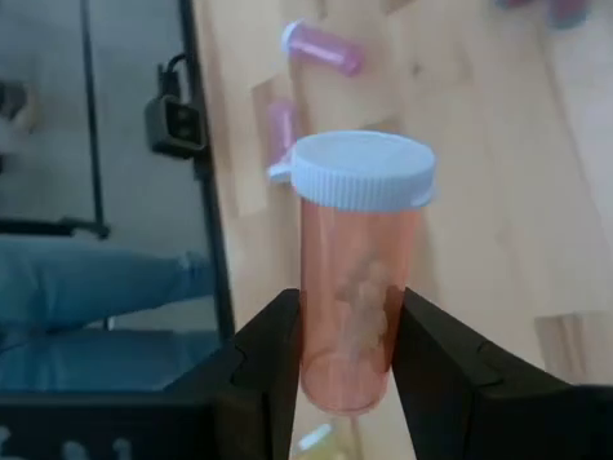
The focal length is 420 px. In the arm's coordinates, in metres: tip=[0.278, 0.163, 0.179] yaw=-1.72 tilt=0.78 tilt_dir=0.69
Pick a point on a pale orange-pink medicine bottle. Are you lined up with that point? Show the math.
Pale orange-pink medicine bottle: pixel (351, 310)
Spot straight below the gripper: (497, 297)
Error right in the picture ~ 0.015 m (measured parallel to the ground, though from here the point appears left of the landing spot)
Error up in the picture ~ 0.000 m
Picture right, in the arm's axes = (cos(yaw), sin(yaw)) = (cos(-1.72), sin(-1.72)) = (-0.149, -0.989)
Picture up, in the arm's axes = (-sin(yaw), cos(yaw)) = (0.989, -0.149)
Move = error right * picture right + error up * picture up = 0.015 * (-0.149, -0.989) + 0.000 * (0.989, -0.149) = (-0.002, -0.015) m
Goal = tip + move = (0.278, 0.163) + (-0.002, -0.015) = (0.276, 0.148) m
Distance to move = sqrt((-0.002)**2 + (-0.015)**2) = 0.015 m
Lined up (within 0.02 m)? 0.015 < 0.02, so yes
